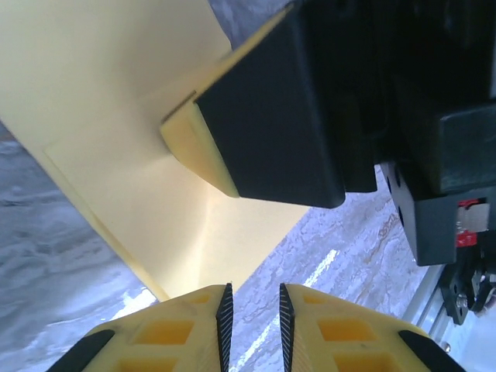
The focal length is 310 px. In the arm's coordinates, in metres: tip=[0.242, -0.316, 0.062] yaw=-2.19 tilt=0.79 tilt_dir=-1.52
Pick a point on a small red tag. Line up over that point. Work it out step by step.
Small red tag: pixel (465, 233)
Where the gripper would land: (184, 267)
Error right in the picture ~ 0.029 m
Error up in the picture ~ 0.023 m
Picture right, in the arm's axes = (cos(yaw), sin(yaw)) = (cos(-2.19), sin(-2.19)) = (-0.580, -0.814)
Picture up, in the arm's axes = (-sin(yaw), cos(yaw)) = (0.814, -0.580)
Move = error right * picture right + error up * picture up = 0.029 * (-0.580, -0.814) + 0.023 * (0.814, -0.580) = (0.002, -0.037) m
New position = tip + move = (0.242, -0.316) + (0.002, -0.037) = (0.244, -0.353) m
Length of the move = sqrt(0.002**2 + (-0.037)**2) = 0.037 m
Lined up to begin with (within 0.02 m)? 0.037 >= 0.02, so no
